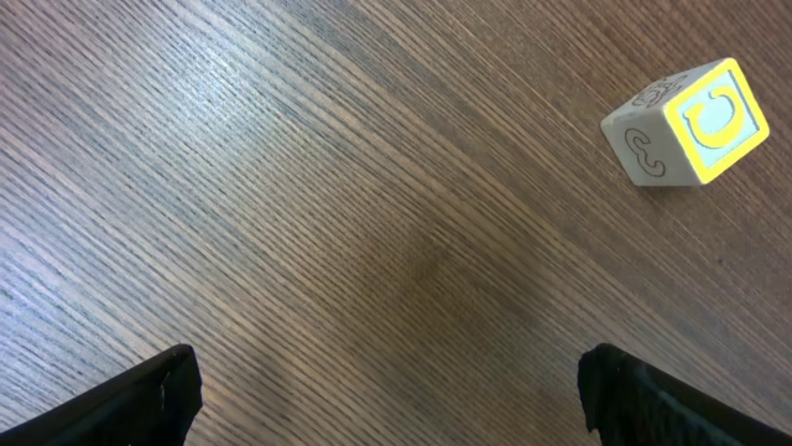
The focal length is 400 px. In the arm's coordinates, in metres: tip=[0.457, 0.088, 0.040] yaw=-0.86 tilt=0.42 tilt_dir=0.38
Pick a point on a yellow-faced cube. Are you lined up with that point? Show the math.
Yellow-faced cube: pixel (687, 124)
Spot straight below the gripper: (374, 308)
Error right in the picture ≈ 0.095 m
Error up in the picture ≈ 0.064 m
Picture right, in the arm's axes = (cos(yaw), sin(yaw)) = (cos(-0.86), sin(-0.86)) = (0.652, -0.758)
Picture up, in the arm's axes = (-sin(yaw), cos(yaw)) = (0.758, 0.652)
Move = error right * picture right + error up * picture up = 0.095 * (0.652, -0.758) + 0.064 * (0.758, 0.652) = (0.110, -0.030) m
New position = tip + move = (0.457, 0.088) + (0.110, -0.030) = (0.567, 0.058) m
Distance to move = sqrt(0.110^2 + (-0.030)^2) = 0.114 m
Lined up (within 0.02 m)? 0.114 >= 0.02, so no
